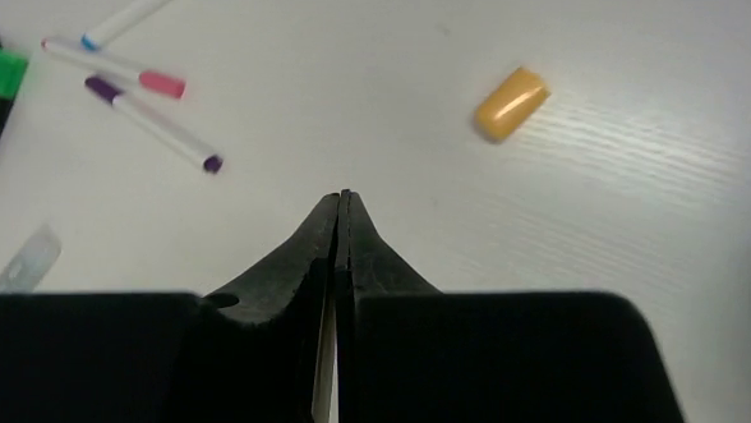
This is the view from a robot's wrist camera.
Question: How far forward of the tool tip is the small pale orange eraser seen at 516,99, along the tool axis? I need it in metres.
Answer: 0.121 m

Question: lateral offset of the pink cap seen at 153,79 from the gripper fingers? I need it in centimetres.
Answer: left: 13.7 cm

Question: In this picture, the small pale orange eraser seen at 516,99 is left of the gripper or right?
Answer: right

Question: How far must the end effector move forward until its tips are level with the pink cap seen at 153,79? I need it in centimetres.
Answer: 17.6 cm

